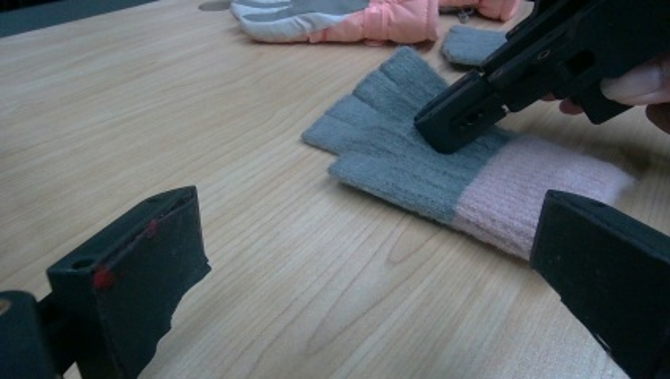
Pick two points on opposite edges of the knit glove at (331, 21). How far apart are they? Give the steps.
Physical size ≈ 18.0 cm
Endpoints: (239, 21), (436, 21)
Size in the image = 436 - 239 = 197 px
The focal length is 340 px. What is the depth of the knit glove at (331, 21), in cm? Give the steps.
Distance = focal length × physical size / size in the image = 340 × 18.0 / 197 = 31.1 cm
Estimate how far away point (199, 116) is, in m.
0.238
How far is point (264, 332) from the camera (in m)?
0.126
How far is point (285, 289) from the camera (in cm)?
13.9
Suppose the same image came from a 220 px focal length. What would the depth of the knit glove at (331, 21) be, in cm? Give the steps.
Distance = focal length × physical size / size in the image = 220 × 18.0 / 197 = 20.1 cm
